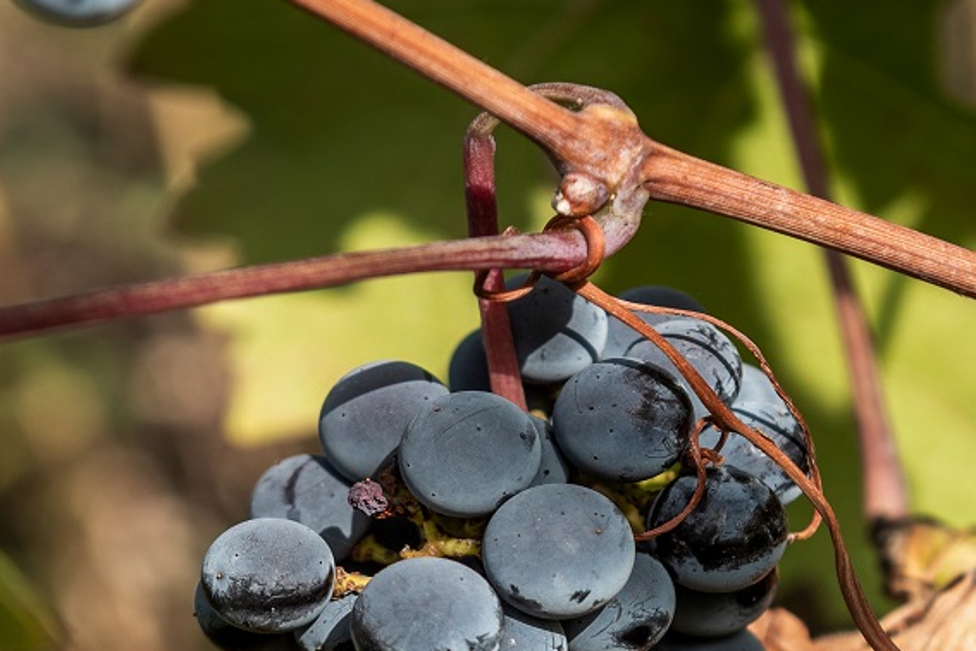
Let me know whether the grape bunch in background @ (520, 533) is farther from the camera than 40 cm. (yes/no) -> no
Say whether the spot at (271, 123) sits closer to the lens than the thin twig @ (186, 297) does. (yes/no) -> no
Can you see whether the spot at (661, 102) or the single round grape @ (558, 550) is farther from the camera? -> The spot at (661, 102) is further away.
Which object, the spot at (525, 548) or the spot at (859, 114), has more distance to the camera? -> The spot at (859, 114) is further.
